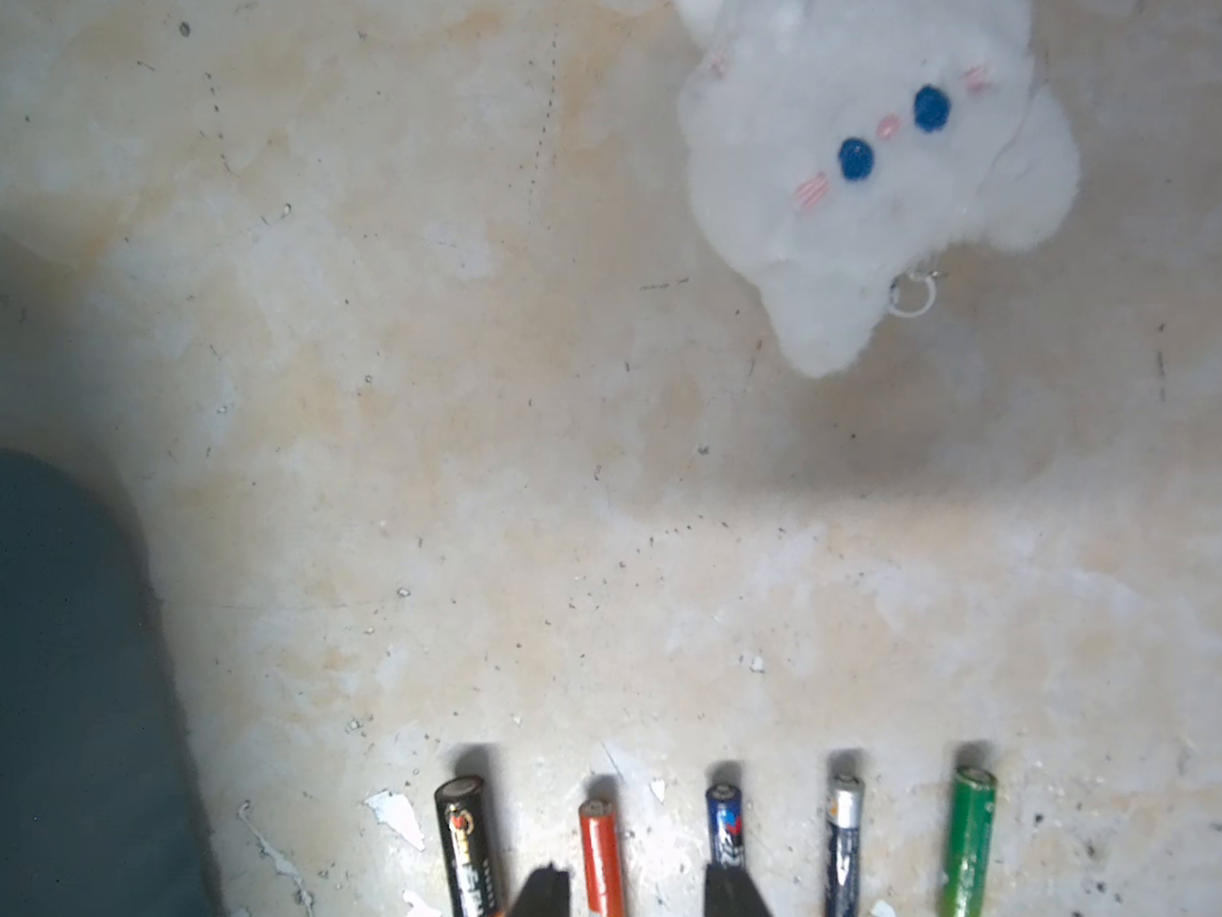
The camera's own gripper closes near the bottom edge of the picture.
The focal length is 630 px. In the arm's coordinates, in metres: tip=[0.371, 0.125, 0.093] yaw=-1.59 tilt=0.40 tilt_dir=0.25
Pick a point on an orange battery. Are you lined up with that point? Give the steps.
Orange battery: pixel (599, 824)
Going straight down, the gripper lands at: (656, 720)
Offset right in the image ≈ -0.015 m
Offset up in the image ≈ -0.025 m
Image right, in the arm's axes = (cos(yaw), sin(yaw)) = (cos(-1.59), sin(-1.59)) = (-0.019, -1.000)
Image up, in the arm's axes = (-sin(yaw), cos(yaw)) = (1.000, -0.019)
Move = offset right · image right + offset up · image up = -0.015 · (-0.019, -1.000) + (-0.025) · (1.000, -0.019) = (-0.025, 0.015) m
New position = tip + move = (0.371, 0.125) + (-0.025, 0.015) = (0.346, 0.140) m
Length of the move = √((-0.025)² + 0.015²) = 0.029 m
Lined up (within 0.02 m)? 0.029 ≥ 0.02, so no
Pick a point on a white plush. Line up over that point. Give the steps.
White plush: pixel (818, 65)
Going straight down, the gripper lands at: (656, 720)
Offset right in the image ≈ 0.029 m
Offset up in the image ≈ 0.133 m
Image right, in the arm's axes = (cos(yaw), sin(yaw)) = (cos(-1.59), sin(-1.59)) = (-0.019, -1.000)
Image up, in the arm's axes = (-sin(yaw), cos(yaw)) = (1.000, -0.019)
Move = offset right · image right + offset up · image up = 0.029 · (-0.019, -1.000) + 0.133 · (1.000, -0.019) = (0.132, -0.032) m
New position = tip + move = (0.371, 0.125) + (0.132, -0.032) = (0.503, 0.093) m
Length of the move = √(0.132² + (-0.032)²) = 0.136 m
Lined up before the move (within 0.02 m)? 0.136 ≥ 0.02, so no
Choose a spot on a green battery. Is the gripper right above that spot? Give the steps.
Green battery: pixel (975, 784)
Going straight down, the gripper lands at: (656, 720)
Offset right in the image ≈ 0.081 m
Offset up in the image ≈ -0.010 m
Image right, in the arm's axes = (cos(yaw), sin(yaw)) = (cos(-1.59), sin(-1.59)) = (-0.019, -1.000)
Image up, in the arm's axes = (-sin(yaw), cos(yaw)) = (1.000, -0.019)
Move = offset right · image right + offset up · image up = 0.081 · (-0.019, -1.000) + (-0.010) · (1.000, -0.019) = (-0.012, -0.081) m
New position = tip + move = (0.371, 0.125) + (-0.012, -0.081) = (0.359, 0.044) m
Length of the move = √((-0.012)² + (-0.081)²) = 0.082 m
Lined up (within 0.02 m)? 0.082 ≥ 0.02, so no
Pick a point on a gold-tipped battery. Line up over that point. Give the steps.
Gold-tipped battery: pixel (468, 844)
Going straight down, the gripper lands at: (656, 720)
Offset right in the image ≈ -0.049 m
Offset up in the image ≈ -0.031 m
Image right, in the arm's axes = (cos(yaw), sin(yaw)) = (cos(-1.59), sin(-1.59)) = (-0.019, -1.000)
Image up, in the arm's axes = (-sin(yaw), cos(yaw)) = (1.000, -0.019)
Move = offset right · image right + offset up · image up = -0.049 · (-0.019, -1.000) + (-0.031) · (1.000, -0.019) = (-0.030, 0.050) m
New position = tip + move = (0.371, 0.125) + (-0.030, 0.050) = (0.341, 0.175) m
Length of the move = √((-0.030)² + 0.050²) = 0.058 m
Lined up before the move (within 0.02 m)? 0.058 ≥ 0.02, so no
